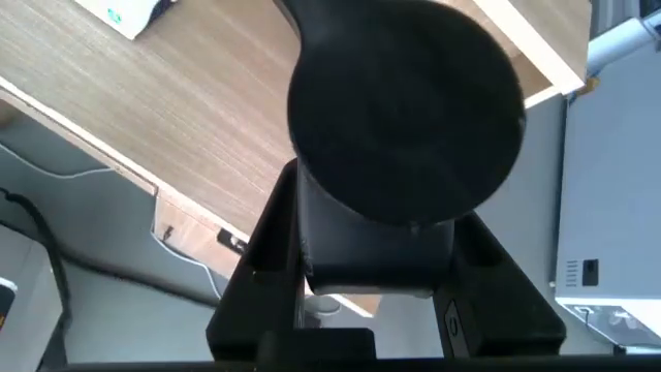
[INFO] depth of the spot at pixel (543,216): 1761 mm
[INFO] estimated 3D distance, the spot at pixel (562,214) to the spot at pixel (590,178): 230 mm
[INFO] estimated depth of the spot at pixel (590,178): 1739 mm
